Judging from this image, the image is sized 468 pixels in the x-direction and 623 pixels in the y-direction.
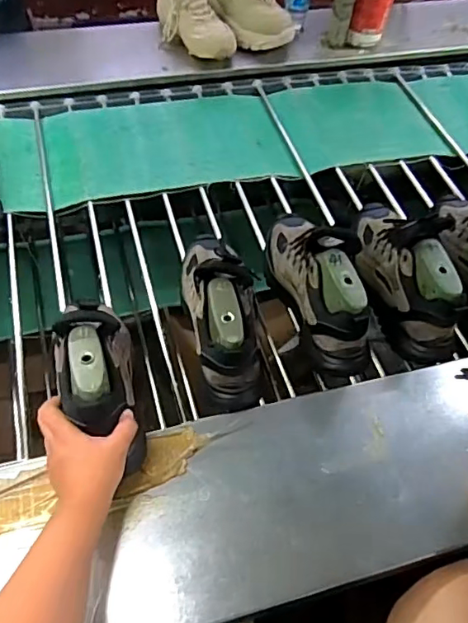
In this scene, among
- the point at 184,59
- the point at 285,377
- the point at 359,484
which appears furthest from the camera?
the point at 184,59

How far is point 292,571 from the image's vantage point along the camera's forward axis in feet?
1.91

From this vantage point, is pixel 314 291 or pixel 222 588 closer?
pixel 222 588

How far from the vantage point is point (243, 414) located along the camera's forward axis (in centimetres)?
70.9

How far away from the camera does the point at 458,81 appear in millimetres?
1467

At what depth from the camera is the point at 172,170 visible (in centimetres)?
107.7

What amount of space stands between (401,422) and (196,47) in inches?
39.94

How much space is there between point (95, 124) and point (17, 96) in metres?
0.21

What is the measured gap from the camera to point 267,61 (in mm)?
1376

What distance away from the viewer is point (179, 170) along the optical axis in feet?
3.56

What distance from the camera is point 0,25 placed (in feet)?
5.26

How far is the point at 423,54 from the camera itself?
58.89 inches

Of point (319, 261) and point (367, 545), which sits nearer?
point (367, 545)

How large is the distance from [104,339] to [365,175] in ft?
2.44

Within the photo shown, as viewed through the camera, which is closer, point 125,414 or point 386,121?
point 125,414

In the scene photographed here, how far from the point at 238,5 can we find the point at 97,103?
0.41m

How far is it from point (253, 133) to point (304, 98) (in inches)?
8.87

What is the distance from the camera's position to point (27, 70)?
1465 mm

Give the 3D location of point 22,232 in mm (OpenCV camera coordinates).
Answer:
(-571, -209, 1447)

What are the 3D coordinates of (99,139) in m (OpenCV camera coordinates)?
(-0.285, -0.360, 1.154)

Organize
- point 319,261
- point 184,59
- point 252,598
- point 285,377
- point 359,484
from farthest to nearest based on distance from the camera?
point 184,59, point 285,377, point 319,261, point 359,484, point 252,598

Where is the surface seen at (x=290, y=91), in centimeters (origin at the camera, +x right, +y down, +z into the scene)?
(13.5, -52.7, 133.4)

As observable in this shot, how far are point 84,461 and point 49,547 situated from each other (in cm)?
9.7
